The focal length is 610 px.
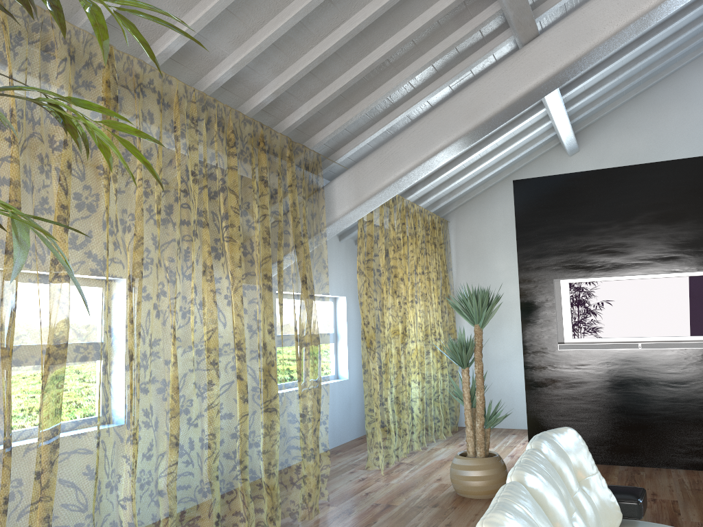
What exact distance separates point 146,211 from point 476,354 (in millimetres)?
5143

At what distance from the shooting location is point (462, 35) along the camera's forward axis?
4.21m

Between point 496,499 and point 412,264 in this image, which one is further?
point 412,264

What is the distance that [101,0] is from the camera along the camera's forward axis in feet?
3.29

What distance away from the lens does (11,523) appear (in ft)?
21.0

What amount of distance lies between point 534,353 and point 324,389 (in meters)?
4.49

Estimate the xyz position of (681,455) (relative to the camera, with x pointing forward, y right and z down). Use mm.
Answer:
(5037, 2729, 1588)

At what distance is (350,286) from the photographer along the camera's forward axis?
23.2 feet

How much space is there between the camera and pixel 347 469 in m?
5.38

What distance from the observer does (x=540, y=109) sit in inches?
238

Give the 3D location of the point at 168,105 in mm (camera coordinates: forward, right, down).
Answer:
(7783, -2339, -2023)

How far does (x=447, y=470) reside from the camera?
525cm

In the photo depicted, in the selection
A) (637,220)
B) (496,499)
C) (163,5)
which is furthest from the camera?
(637,220)

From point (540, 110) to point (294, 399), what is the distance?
521cm

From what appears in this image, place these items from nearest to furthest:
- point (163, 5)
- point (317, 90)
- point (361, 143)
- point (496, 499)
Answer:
point (496, 499) < point (163, 5) < point (317, 90) < point (361, 143)

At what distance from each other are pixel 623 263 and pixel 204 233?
8278mm

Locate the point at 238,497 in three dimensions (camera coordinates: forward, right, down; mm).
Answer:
(7294, -1353, 2801)

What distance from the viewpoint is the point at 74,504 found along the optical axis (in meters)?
6.51

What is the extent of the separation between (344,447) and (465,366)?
2.37 metres

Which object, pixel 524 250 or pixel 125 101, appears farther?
pixel 125 101

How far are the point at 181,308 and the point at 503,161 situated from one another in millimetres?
4384

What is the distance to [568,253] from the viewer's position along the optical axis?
5548 mm

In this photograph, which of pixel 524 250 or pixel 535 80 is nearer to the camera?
pixel 535 80
